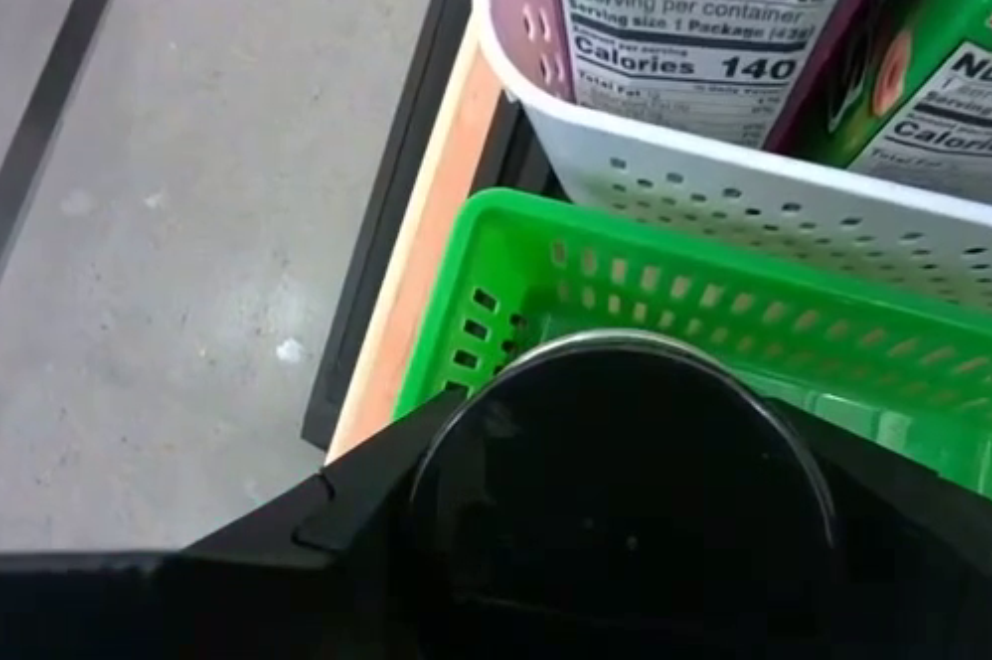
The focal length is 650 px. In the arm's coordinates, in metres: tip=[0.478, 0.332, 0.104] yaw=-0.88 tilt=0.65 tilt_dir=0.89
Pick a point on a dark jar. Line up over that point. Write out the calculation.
Dark jar: at (619, 470)
Where the gripper would land: (609, 420)
Error right in the image ≈ 0.004 m
Error up in the image ≈ -0.010 m
Image right, in the arm's axes = (cos(yaw), sin(yaw)) = (cos(-0.88), sin(-0.88)) = (0.637, -0.771)
Image up, in the arm's axes = (-sin(yaw), cos(yaw)) = (0.771, 0.637)
Move = error right × image right + error up × image up = 0.004 × (0.637, -0.771) + (-0.010) × (0.771, 0.637) = (-0.005, -0.009) m
Goal = tip + move = (0.478, 0.332) + (-0.005, -0.009) = (0.473, 0.323) m
Distance to move = √((-0.005)² + (-0.009)²) = 0.010 m
Already lined up (within 0.02 m)? 0.010 < 0.02, so yes
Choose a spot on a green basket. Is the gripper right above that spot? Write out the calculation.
Green basket: at (943, 370)
Where the gripper would land: (609, 420)
Error right in the image ≈ 0.072 m
Error up in the image ≈ 0.015 m
Image right, in the arm's axes = (cos(yaw), sin(yaw)) = (cos(-0.88), sin(-0.88)) = (0.637, -0.771)
Image up, in the arm's axes = (-sin(yaw), cos(yaw)) = (0.771, 0.637)
Move = error right × image right + error up × image up = 0.072 × (0.637, -0.771) + 0.015 × (0.771, 0.637) = (0.057, -0.046) m
Goal = tip + move = (0.478, 0.332) + (0.057, -0.046) = (0.535, 0.286) m
Distance to move = √(0.057² + (-0.046)²) = 0.073 m
Lined up (within 0.02 m)? 0.073 ≥ 0.02, so no
